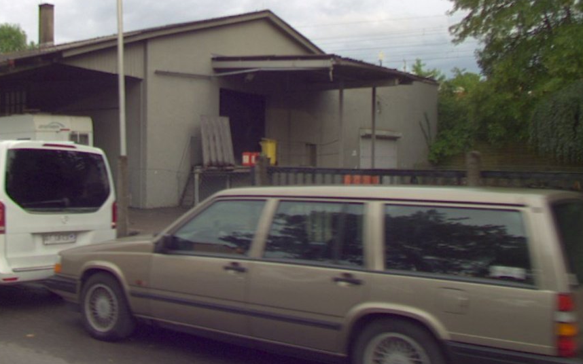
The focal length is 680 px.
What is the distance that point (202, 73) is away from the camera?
21906mm

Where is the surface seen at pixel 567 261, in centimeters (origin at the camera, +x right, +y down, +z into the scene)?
(147, 41, 403)

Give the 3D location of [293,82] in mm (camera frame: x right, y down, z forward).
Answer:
(29, -3761, 26589)

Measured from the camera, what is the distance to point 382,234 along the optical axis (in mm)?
4605

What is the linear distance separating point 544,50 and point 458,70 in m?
7.55

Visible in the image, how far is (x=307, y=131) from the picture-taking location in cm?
2743

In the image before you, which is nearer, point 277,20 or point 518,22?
point 277,20

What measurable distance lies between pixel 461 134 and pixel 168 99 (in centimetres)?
2231

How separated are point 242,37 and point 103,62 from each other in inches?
262

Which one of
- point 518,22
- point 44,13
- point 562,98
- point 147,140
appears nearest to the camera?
point 147,140

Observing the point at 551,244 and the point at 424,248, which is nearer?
the point at 551,244

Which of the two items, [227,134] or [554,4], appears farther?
[554,4]

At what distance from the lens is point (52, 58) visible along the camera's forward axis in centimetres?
1687

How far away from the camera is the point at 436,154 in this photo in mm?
38336

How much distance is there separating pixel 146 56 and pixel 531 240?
17.1 metres

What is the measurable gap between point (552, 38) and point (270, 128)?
1724cm

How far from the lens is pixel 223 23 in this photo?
22341mm

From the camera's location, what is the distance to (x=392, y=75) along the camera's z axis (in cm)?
2336

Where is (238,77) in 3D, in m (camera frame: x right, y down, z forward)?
(-1.84, -3.56, 23.52)

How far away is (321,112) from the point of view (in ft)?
93.2

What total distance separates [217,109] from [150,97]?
3.23 metres

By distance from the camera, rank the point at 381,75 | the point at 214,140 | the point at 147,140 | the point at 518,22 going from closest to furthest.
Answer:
1. the point at 147,140
2. the point at 214,140
3. the point at 381,75
4. the point at 518,22

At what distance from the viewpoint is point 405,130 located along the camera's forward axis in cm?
3548
